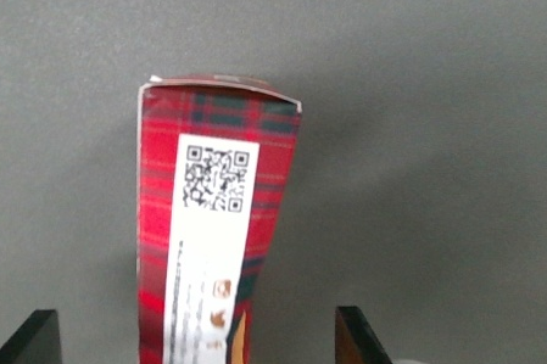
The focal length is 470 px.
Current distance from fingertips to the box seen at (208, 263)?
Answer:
58 mm
